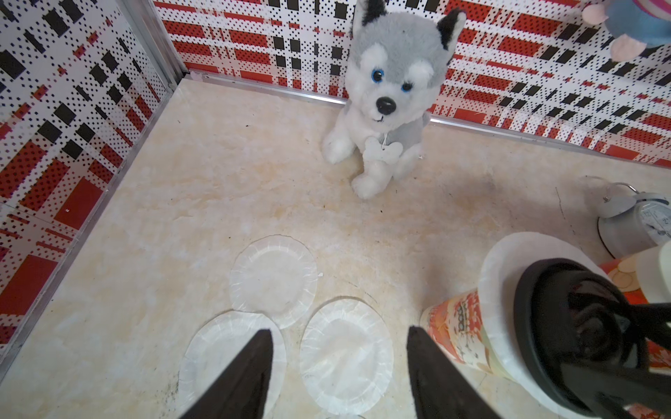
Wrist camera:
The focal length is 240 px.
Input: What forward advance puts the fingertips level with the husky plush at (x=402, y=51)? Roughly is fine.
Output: ~0.22 m.
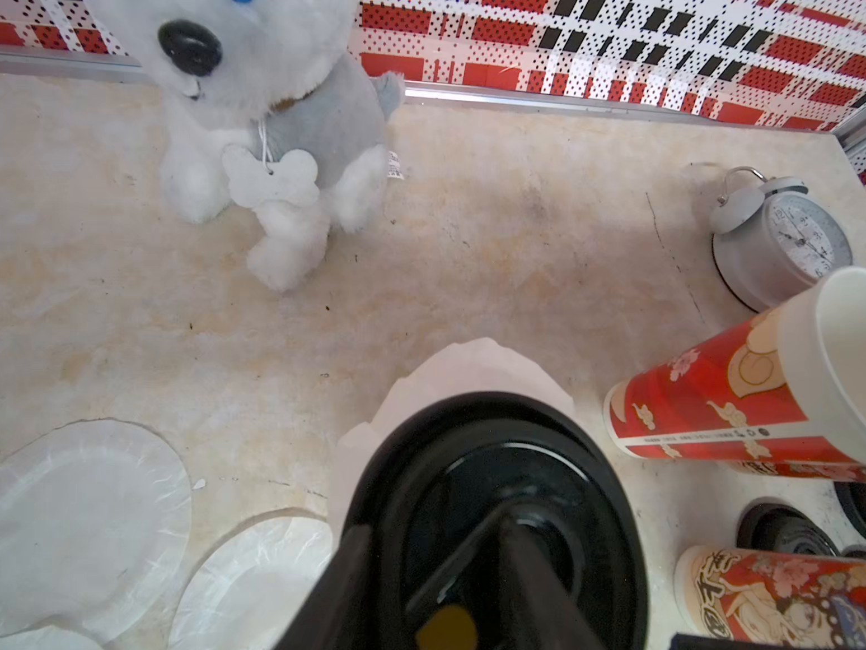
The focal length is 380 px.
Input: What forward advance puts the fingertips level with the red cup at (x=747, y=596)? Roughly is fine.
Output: ~0.08 m.
